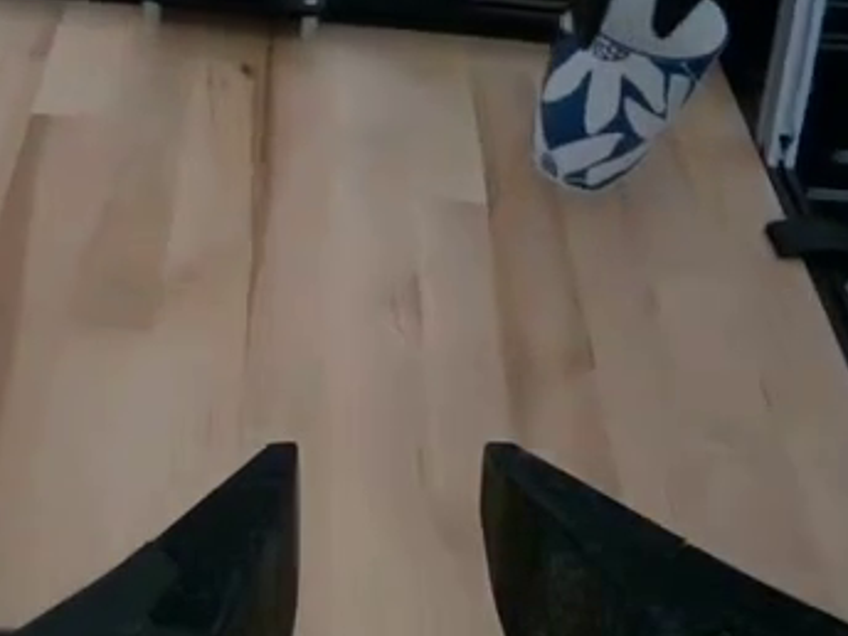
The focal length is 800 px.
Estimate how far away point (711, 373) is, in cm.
43.4
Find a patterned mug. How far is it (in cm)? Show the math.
Position in the image: (624, 80)
Edges: (557, 39), (671, 117)
Size in pixels = sqrt((671 - 557)^2 + (117 - 39)^2) = 138 px
Real size: about 7.6 cm
Distance = focal length * real size / size in pixels = 800 * 7.6 / 138 = 44.1 cm
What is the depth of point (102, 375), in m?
0.389
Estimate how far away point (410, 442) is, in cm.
38.9
